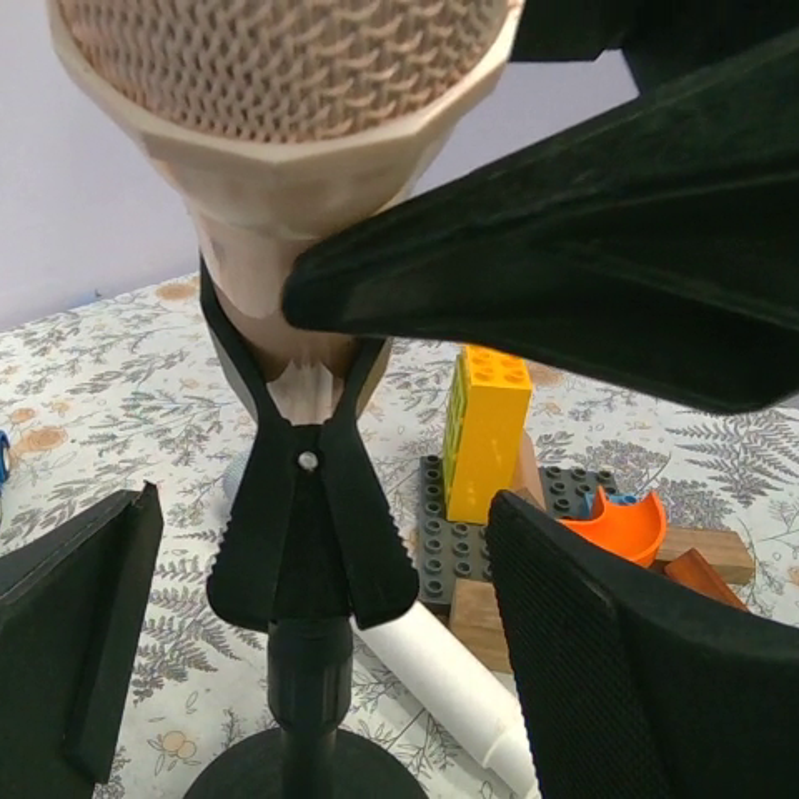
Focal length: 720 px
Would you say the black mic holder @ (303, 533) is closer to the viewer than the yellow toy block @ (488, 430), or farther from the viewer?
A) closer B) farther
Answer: A
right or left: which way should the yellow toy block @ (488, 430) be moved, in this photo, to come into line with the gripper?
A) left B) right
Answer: A
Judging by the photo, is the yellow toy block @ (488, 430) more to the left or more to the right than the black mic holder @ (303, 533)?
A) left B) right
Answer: B
